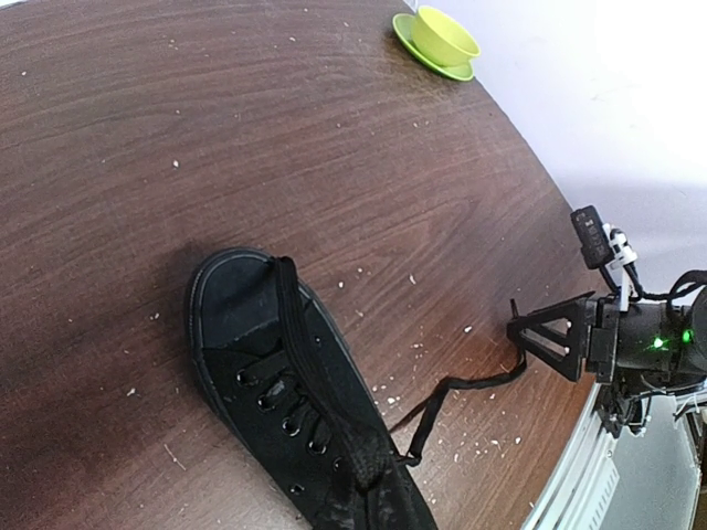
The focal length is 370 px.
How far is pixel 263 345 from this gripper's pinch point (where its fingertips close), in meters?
0.103

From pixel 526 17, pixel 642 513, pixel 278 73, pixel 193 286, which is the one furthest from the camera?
pixel 526 17

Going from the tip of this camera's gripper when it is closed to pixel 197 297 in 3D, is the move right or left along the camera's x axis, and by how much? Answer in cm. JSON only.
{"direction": "left", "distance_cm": 8.7}

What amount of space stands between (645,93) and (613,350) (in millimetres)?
458

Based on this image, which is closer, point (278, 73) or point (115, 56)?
point (115, 56)

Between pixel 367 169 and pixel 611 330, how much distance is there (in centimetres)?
24.9

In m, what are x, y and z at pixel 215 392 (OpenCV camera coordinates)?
(-0.074, 0.059, 0.172)

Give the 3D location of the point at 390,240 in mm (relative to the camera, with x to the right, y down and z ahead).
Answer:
(23, -30, 310)

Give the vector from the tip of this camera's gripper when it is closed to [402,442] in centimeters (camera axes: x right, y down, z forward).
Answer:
(2.7, 6.5, 15.3)

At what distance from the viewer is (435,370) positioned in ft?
0.931

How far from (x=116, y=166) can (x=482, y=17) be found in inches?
25.06

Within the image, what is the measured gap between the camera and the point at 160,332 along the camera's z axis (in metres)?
0.196

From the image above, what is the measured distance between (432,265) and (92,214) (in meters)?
0.271

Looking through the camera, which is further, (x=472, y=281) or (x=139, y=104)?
(x=472, y=281)

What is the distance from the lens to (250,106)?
0.290 metres

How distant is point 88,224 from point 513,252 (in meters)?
0.400

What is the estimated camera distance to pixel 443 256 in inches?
13.19

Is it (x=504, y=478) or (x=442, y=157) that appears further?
(x=442, y=157)

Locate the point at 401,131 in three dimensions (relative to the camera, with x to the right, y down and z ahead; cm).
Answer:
(4.1, -15.5, 37.8)

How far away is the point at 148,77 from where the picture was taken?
0.818 feet

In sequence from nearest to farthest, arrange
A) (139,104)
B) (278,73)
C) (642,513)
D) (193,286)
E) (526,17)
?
(193,286)
(139,104)
(278,73)
(642,513)
(526,17)

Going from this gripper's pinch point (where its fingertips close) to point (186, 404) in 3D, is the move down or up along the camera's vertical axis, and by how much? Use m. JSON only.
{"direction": "down", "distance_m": 0.021}

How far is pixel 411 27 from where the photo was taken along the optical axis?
45.4 centimetres

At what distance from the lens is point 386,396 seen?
0.254 meters

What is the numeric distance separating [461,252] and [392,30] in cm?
37.5

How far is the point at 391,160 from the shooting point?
0.350 meters

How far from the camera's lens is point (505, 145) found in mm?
493
